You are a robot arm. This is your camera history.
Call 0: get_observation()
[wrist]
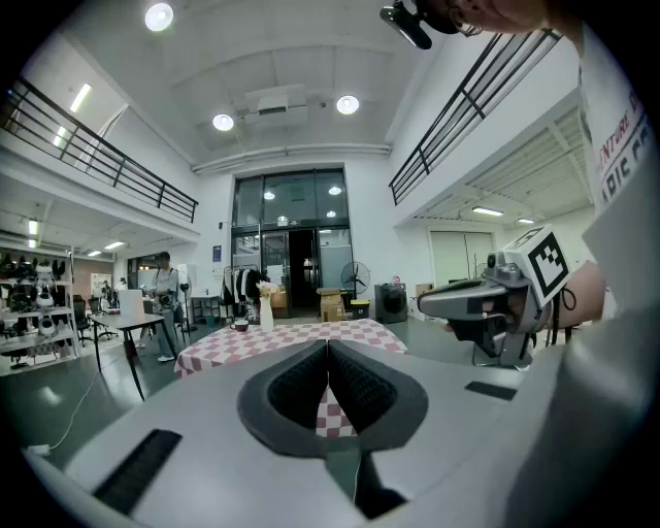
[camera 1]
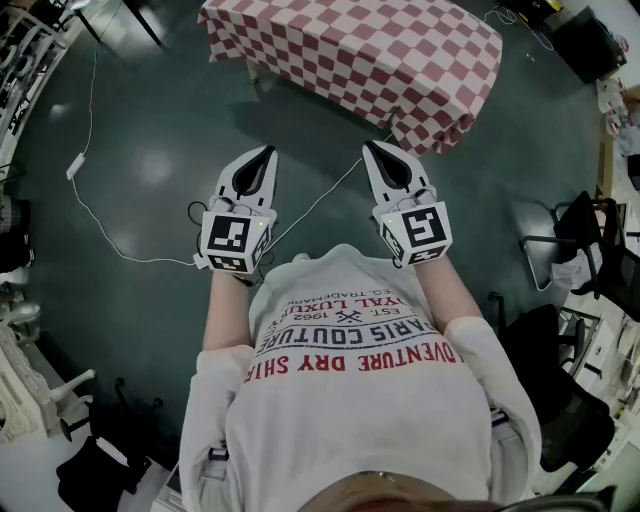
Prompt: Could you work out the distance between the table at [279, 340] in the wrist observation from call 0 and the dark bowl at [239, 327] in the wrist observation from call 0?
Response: 0.36 m

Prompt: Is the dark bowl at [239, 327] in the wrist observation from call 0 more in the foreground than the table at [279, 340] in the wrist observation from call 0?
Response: No

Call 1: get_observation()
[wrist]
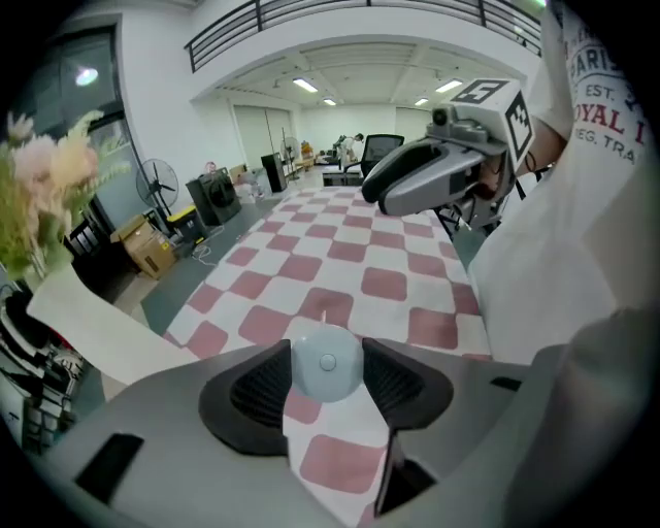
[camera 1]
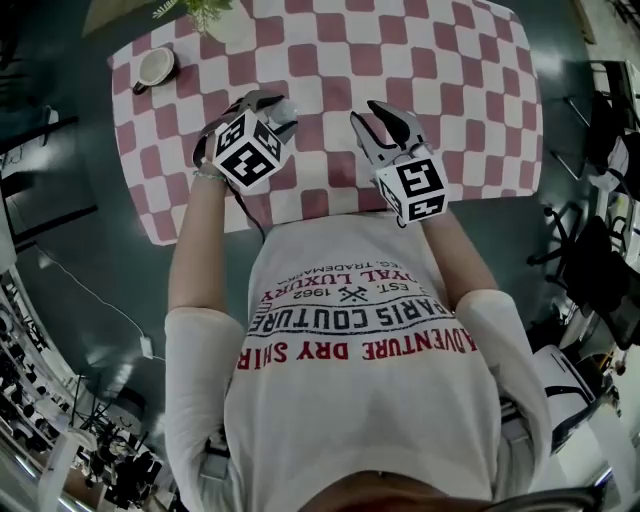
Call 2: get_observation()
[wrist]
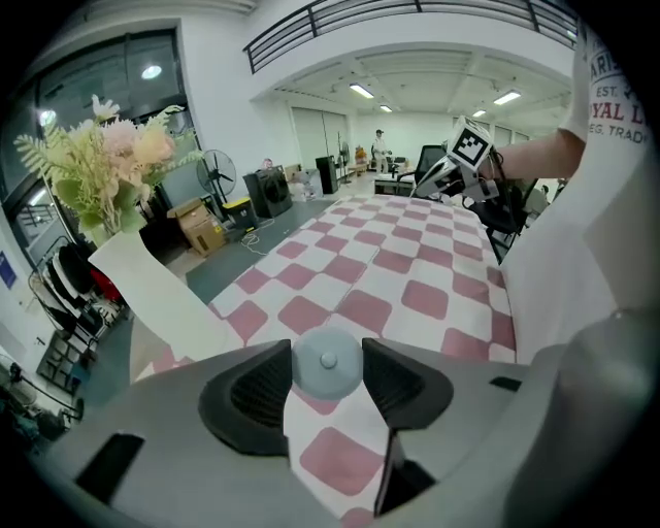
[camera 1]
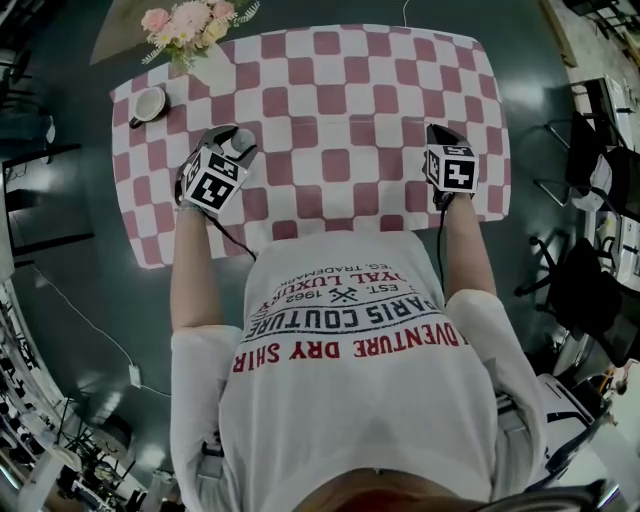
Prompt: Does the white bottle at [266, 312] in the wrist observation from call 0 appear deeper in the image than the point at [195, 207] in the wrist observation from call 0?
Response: No

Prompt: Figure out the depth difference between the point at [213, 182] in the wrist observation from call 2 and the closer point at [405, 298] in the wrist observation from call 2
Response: 1.83 m

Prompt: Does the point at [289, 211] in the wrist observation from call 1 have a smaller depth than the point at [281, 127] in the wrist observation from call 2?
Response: Yes

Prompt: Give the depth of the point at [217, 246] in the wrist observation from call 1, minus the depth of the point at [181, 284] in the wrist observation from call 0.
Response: -1.01 m

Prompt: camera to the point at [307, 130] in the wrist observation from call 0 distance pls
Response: 3.51 m

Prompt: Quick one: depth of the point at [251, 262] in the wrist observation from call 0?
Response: 4.16 m

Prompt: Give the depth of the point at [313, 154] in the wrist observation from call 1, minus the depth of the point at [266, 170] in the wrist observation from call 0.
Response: 1.25 m

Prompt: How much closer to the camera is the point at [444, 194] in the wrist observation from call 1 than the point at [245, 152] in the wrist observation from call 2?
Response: 2.33 m

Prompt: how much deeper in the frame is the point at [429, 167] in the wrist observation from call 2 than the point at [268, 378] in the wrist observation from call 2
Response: 1.35 m

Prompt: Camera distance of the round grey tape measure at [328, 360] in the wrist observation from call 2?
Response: 0.09 m

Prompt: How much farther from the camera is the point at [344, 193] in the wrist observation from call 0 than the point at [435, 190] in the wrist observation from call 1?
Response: 4.39 m

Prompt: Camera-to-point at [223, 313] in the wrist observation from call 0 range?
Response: 3.66 m

